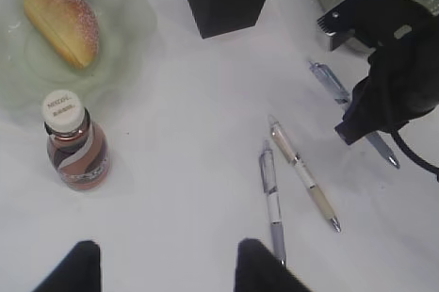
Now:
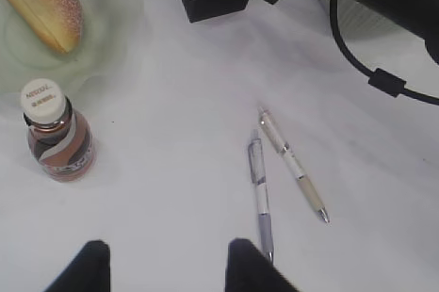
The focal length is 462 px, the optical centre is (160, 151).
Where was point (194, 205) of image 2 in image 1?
[207, 214]
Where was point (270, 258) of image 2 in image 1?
[282, 264]
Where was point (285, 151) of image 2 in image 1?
[296, 161]
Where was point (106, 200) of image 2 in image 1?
[121, 208]
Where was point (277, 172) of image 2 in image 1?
[289, 182]
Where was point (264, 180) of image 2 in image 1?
[275, 189]
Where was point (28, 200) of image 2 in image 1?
[46, 208]
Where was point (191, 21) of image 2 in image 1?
[203, 37]
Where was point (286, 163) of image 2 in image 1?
[298, 173]
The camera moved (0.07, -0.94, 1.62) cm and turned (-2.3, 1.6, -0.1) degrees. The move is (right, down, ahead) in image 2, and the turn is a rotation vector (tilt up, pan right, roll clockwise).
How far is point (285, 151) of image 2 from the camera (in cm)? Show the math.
In image 1: (296, 161)
Lens distortion: small
With the camera's turn undone = (296, 161) rotated by (2.3, -1.6, 0.1) degrees = (282, 143)
Parallax in y = 143 - 151 = -8 px, too small to triangulate
Depth by eye ≈ 51.5 cm
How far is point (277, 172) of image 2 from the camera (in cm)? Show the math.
In image 1: (289, 182)
Lens distortion: small
With the camera's turn undone = (289, 182) rotated by (2.3, -1.6, 0.1) degrees = (275, 163)
Parallax in y = 163 - 172 = -9 px, too small to triangulate
Depth by eye ≈ 51.1 cm
